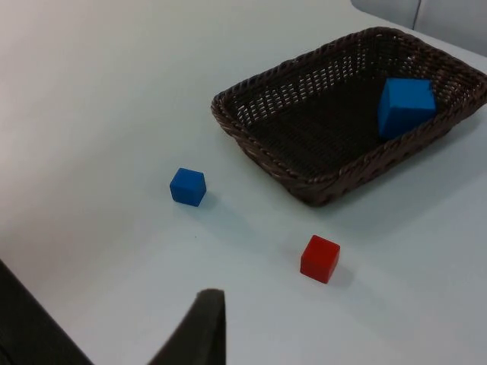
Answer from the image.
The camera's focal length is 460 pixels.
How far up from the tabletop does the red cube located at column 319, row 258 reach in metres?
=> 0.031
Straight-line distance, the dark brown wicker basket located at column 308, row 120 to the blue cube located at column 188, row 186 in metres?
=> 0.188
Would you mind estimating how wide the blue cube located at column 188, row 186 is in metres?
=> 0.041
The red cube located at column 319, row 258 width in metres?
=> 0.031
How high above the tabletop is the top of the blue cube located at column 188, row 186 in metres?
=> 0.029
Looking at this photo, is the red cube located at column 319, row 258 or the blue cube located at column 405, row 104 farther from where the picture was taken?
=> blue cube
